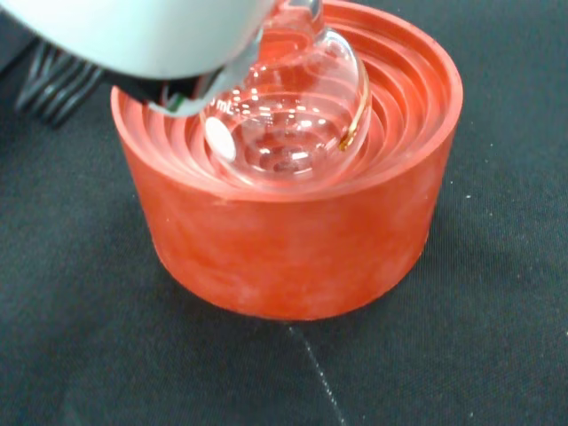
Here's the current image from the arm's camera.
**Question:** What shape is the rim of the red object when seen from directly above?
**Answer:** Round, like a circle

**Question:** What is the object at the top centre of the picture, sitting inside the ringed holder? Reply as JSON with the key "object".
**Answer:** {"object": "clear round glass flask"}

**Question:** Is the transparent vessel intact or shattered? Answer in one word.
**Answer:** Intact

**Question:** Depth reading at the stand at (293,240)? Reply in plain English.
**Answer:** From the viewpoint of this photo, the stand at (293,240) is 129 mm away.

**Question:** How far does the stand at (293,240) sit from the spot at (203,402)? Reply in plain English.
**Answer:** Measured point to point, the spot at (203,402) and the stand at (293,240) are 47 mm apart.

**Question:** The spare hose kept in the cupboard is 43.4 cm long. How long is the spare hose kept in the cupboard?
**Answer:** The spare hose is 43.4 cm long.

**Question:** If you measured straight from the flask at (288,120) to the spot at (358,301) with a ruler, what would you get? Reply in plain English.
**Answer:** Taking depth into account, the flask at (288,120) and the spot at (358,301) are 54 mm apart.

